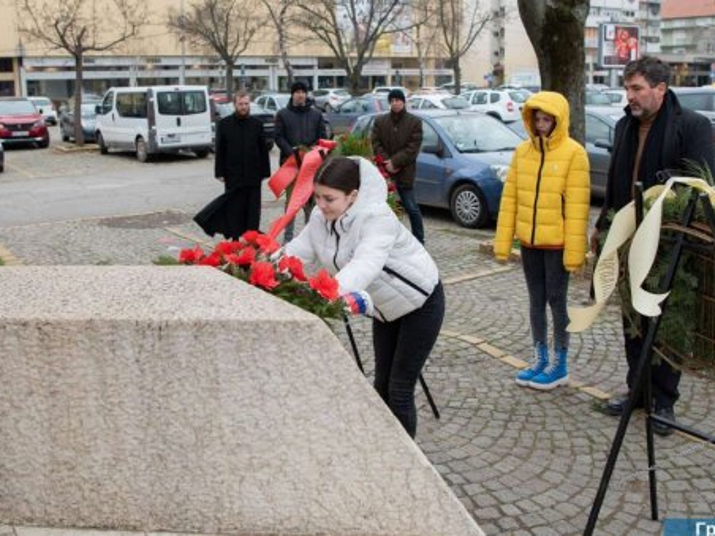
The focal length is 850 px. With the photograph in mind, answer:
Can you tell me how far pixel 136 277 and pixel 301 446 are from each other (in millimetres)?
852

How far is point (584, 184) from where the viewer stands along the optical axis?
195 inches

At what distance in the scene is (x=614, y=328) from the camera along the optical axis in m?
6.58

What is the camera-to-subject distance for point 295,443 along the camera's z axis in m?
2.64

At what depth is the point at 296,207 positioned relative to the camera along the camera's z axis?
167 inches

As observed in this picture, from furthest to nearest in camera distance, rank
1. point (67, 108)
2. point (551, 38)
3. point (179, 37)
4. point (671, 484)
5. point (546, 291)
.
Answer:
point (179, 37) > point (67, 108) > point (551, 38) > point (546, 291) > point (671, 484)

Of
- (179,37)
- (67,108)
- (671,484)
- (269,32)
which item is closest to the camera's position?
(671,484)

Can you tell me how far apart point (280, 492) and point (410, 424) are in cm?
138

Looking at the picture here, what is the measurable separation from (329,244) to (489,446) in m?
1.64

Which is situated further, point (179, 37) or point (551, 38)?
point (179, 37)

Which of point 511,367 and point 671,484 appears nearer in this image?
point 671,484

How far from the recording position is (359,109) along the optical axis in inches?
1047

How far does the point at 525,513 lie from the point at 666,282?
53.3 inches

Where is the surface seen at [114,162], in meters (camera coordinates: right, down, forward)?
(-6.21, -2.72, 22.20)

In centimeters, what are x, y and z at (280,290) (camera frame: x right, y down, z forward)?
(-26, 8, 291)

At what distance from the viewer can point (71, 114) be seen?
30.2 m

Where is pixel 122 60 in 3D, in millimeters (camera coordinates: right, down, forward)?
(-16750, -14807, 61888)

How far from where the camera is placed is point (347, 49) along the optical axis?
46.3m

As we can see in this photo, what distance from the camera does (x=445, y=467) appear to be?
4.33 m

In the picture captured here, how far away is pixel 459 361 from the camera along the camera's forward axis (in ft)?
19.5

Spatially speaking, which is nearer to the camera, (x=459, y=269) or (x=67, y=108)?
(x=459, y=269)

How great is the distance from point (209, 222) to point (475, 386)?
3.89 metres

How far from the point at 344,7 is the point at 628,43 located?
19096 millimetres
